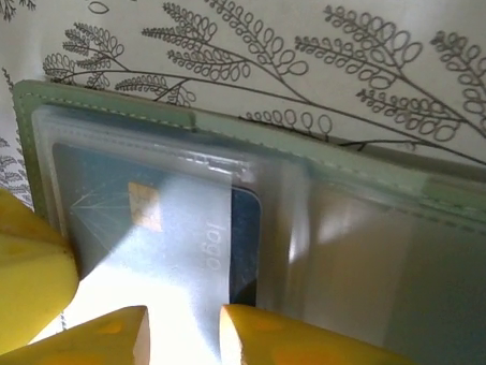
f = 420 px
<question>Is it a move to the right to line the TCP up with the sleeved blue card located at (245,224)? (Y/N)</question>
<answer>Y</answer>
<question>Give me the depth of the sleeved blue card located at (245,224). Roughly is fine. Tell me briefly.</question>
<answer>Close to 0.09 metres.</answer>
